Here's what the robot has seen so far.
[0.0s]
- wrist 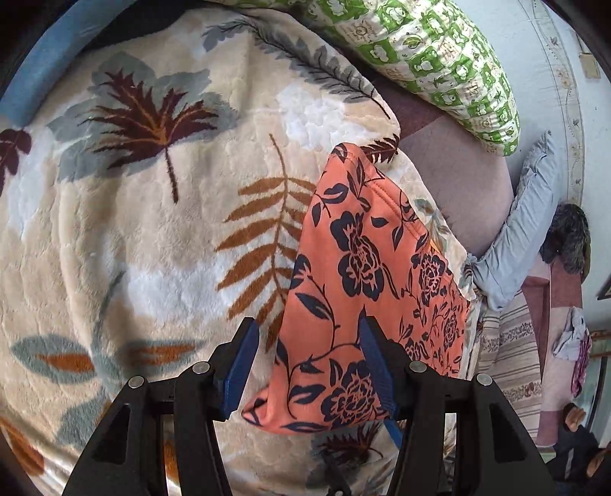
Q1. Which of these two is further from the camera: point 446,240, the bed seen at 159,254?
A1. Point 446,240

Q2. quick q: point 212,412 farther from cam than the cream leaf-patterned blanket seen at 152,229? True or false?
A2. False

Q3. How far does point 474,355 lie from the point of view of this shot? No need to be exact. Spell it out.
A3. Fifty-seven centimetres

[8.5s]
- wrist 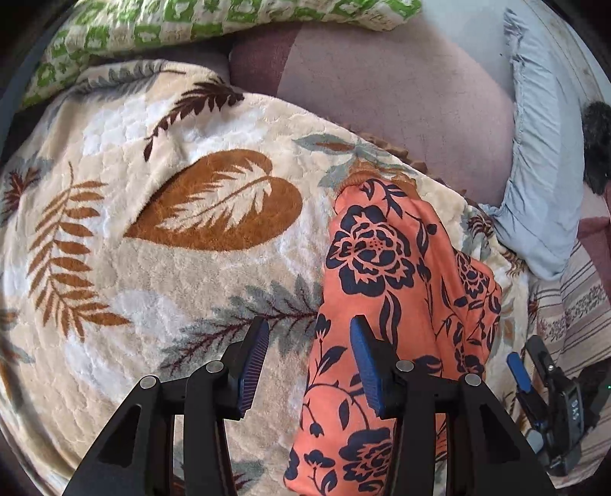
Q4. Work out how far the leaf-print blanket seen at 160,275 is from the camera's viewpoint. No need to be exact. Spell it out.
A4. Eighteen centimetres

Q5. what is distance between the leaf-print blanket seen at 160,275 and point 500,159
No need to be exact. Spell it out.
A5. Fifty-six centimetres

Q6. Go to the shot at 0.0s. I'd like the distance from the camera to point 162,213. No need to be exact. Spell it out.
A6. Thirteen centimetres

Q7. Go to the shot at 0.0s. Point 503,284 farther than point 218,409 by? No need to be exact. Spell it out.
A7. Forty-nine centimetres

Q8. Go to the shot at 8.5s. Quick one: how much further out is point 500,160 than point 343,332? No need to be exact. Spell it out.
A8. Fifteen centimetres

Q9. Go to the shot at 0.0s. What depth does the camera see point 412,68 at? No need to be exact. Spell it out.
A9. Twenty-two centimetres

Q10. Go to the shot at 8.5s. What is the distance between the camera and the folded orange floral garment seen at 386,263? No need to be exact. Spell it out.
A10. Eighteen centimetres

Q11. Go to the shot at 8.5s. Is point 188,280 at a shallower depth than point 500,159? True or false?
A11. True

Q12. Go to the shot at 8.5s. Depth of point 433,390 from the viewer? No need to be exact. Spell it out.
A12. Six centimetres

